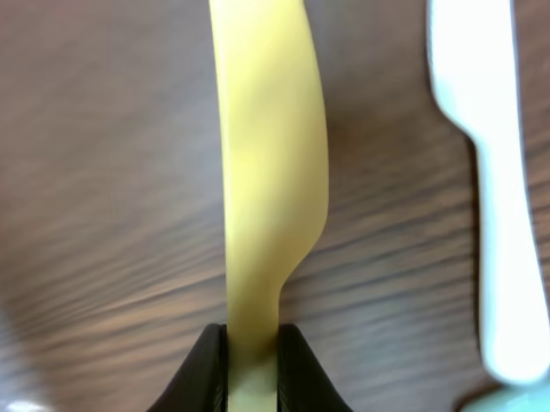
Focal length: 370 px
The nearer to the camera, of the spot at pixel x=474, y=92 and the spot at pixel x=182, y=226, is the spot at pixel x=474, y=92.
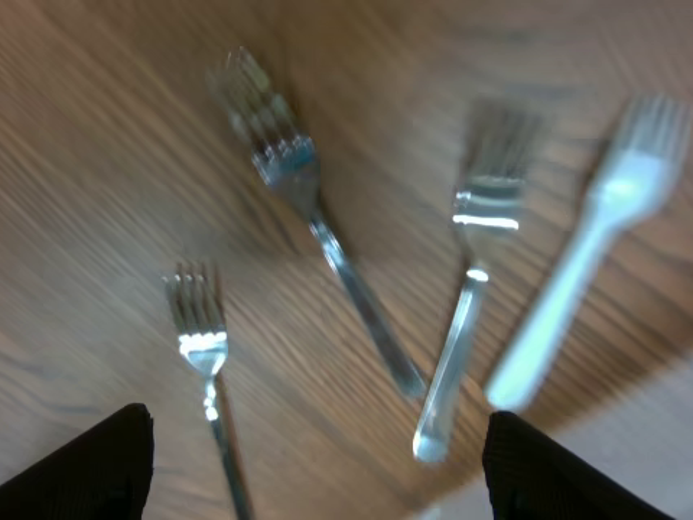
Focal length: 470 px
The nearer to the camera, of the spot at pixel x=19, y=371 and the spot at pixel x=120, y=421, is the spot at pixel x=120, y=421.
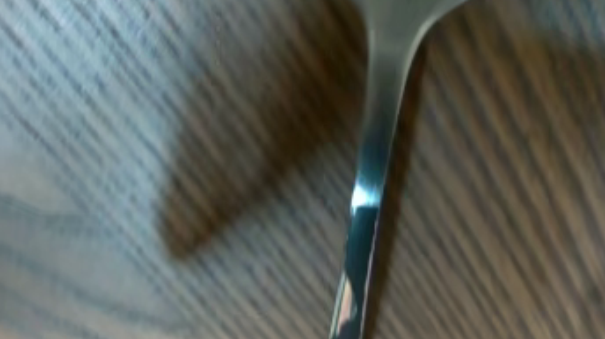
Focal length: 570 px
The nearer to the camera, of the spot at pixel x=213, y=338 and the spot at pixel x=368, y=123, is the spot at pixel x=368, y=123.
